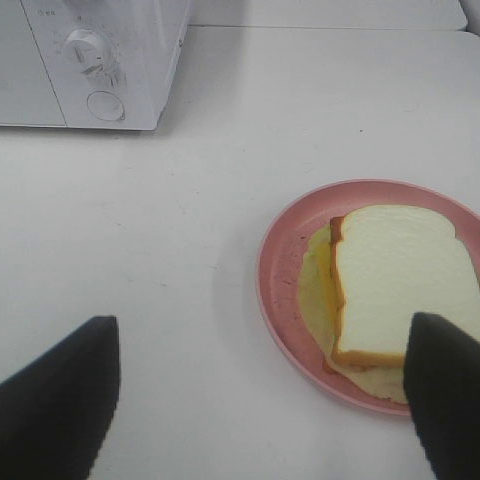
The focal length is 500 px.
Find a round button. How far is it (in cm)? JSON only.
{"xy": [106, 107], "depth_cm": 50.0}
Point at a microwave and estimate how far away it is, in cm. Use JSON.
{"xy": [70, 64], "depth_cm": 44.5}
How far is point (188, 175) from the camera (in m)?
0.499
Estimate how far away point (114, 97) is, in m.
0.490
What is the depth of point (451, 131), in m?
0.546
